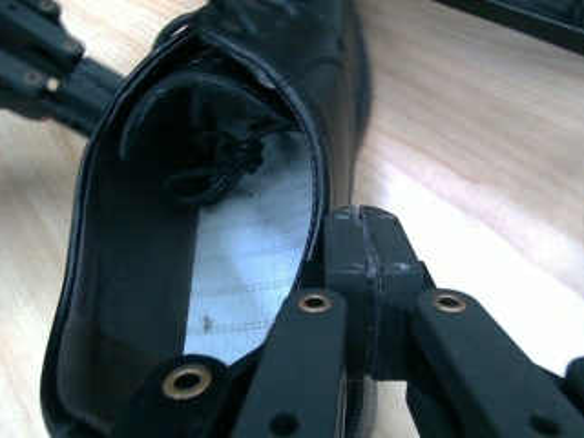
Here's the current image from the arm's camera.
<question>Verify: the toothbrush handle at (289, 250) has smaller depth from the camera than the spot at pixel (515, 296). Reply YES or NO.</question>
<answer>not in the image</answer>
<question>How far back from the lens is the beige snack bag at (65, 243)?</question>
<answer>no beige snack bag in this image</answer>
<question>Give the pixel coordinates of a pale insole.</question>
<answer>(250, 265)</answer>
